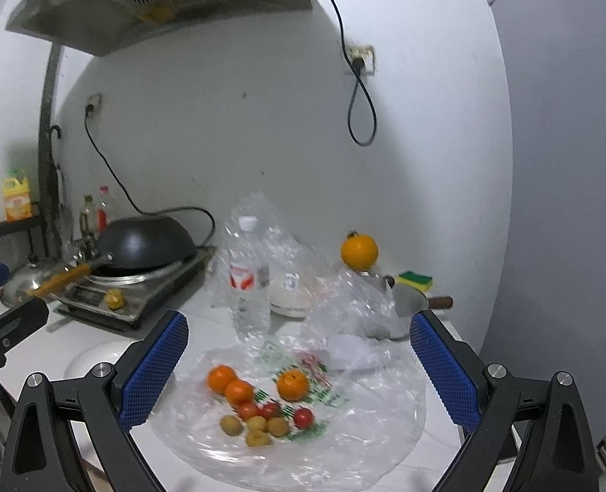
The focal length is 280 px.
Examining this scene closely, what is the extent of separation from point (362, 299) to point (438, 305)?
0.223m

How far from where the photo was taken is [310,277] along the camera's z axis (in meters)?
0.578

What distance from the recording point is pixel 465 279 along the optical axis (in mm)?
768

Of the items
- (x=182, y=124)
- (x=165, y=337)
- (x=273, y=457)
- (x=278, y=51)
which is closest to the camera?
(x=165, y=337)

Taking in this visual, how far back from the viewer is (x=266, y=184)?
77.6cm

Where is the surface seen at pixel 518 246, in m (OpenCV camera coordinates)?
(0.611, 0.012, 0.612)

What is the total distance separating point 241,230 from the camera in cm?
45.6

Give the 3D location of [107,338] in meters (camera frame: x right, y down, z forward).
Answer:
(-0.388, 0.192, 0.433)

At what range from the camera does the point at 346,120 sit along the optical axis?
0.702 meters

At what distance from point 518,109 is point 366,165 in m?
0.539

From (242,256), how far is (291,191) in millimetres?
370

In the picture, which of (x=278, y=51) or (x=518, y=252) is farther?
(x=278, y=51)

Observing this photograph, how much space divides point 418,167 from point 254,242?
1.713 ft

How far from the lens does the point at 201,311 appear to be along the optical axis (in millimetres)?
592

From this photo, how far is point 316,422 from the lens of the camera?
0.305m

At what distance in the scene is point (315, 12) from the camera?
24.42 inches

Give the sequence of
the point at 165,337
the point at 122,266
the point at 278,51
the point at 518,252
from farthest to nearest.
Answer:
the point at 278,51, the point at 518,252, the point at 122,266, the point at 165,337

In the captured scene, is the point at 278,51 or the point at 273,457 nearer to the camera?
the point at 273,457

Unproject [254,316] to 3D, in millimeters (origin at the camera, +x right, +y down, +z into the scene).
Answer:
(-85, 125, 476)

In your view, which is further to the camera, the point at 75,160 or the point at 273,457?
the point at 75,160

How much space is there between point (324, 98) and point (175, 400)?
76.9cm

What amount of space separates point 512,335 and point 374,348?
19.17 inches

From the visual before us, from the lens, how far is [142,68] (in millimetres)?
719
